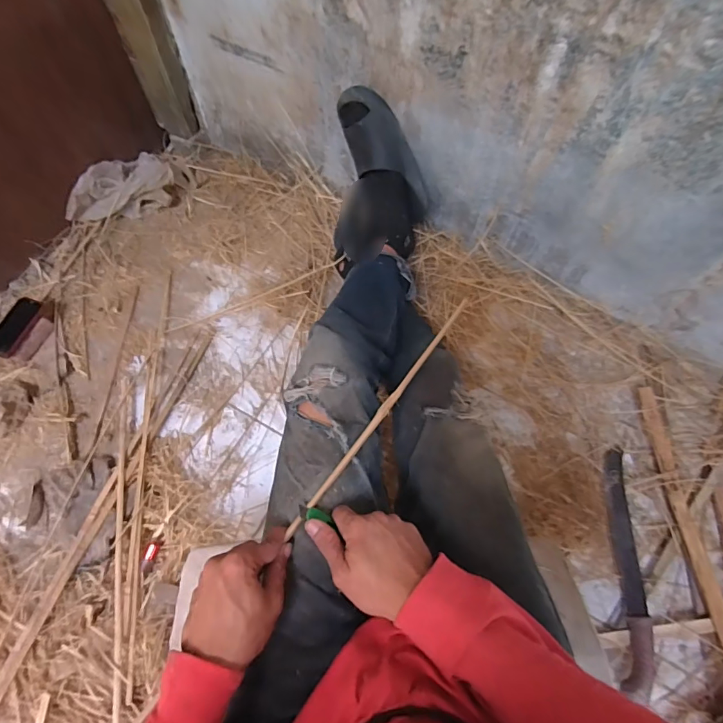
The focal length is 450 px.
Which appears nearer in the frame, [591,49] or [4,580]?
[591,49]

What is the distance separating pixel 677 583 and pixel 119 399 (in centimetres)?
110.7

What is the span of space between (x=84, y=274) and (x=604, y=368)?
1.206 meters

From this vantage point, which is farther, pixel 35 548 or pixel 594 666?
pixel 35 548

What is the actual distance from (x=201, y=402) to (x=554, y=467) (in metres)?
0.721

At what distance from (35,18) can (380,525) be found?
114.2 centimetres

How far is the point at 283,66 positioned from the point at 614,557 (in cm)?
115.5

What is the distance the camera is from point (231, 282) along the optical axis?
1.062 metres

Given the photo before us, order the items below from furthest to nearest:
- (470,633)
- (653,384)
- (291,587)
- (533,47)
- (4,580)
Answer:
(653,384) > (4,580) > (533,47) > (291,587) > (470,633)

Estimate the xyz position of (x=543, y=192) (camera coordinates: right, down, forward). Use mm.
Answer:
(353, -327, 864)

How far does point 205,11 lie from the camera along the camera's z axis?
921 mm

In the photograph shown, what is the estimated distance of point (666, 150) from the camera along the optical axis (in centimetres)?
70.3

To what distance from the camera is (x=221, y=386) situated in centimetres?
94.9

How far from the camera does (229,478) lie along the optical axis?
86.4cm

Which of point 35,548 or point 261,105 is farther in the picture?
point 261,105

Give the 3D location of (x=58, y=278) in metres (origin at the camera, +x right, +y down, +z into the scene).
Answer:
(-0.713, -0.196, 1.052)

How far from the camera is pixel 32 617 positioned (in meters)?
0.735

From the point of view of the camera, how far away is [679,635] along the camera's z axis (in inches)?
29.23

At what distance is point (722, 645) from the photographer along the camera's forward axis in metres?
0.715

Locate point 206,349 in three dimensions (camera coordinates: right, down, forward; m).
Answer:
(-0.339, -0.026, 0.977)

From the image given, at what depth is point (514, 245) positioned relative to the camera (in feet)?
3.281

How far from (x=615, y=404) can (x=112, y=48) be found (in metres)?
1.376

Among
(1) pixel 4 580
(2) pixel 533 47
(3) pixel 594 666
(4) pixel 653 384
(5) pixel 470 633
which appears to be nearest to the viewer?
(5) pixel 470 633
